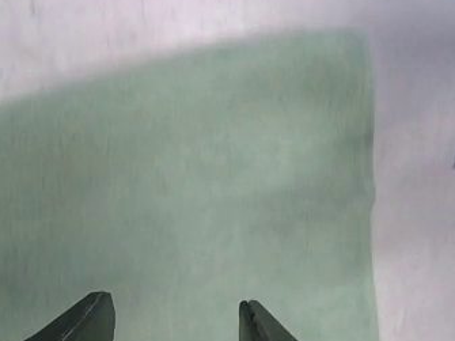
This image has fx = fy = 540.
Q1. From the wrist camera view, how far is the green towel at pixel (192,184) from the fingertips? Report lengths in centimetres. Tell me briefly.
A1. From the end effector fingertips to the green towel at pixel (192,184) it is 11.6 cm.

